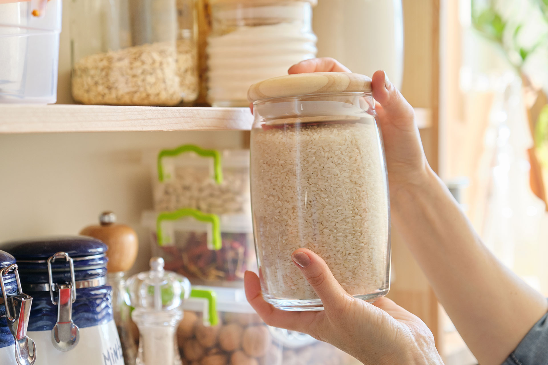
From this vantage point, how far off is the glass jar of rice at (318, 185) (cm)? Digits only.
64.8
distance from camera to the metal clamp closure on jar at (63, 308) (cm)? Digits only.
67.9
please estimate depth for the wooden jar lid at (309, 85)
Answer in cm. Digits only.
64.8
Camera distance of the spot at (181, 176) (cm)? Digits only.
93.2
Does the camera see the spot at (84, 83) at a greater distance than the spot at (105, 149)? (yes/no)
No.
